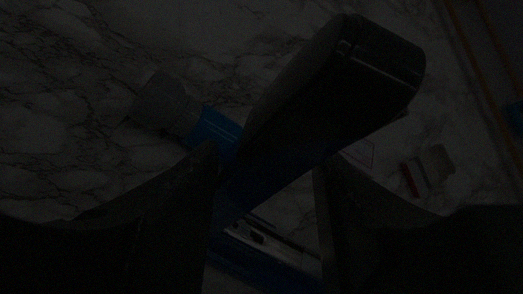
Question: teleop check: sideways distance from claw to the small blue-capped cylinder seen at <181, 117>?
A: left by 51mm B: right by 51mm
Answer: A

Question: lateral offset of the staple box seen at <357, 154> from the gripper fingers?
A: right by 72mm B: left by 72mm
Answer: A

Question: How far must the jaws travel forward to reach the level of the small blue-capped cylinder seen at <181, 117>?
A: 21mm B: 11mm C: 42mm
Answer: C

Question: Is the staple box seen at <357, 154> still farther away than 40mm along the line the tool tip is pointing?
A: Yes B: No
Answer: A

